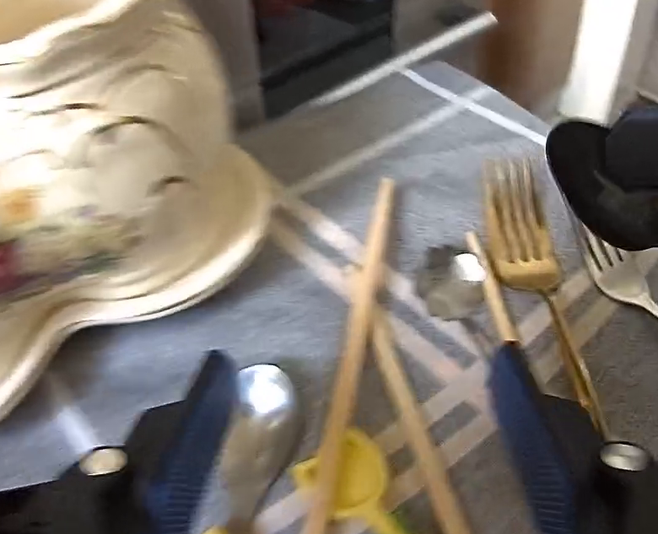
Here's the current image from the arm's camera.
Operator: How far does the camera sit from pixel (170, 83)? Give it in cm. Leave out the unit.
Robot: 12.8
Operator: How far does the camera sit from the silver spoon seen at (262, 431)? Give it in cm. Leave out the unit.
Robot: 15.4
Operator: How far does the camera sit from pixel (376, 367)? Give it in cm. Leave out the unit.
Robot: 17.4
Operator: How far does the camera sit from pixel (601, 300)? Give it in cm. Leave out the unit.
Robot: 18.2
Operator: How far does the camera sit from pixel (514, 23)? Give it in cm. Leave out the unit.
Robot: 72.9
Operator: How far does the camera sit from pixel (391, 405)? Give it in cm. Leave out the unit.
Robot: 16.4
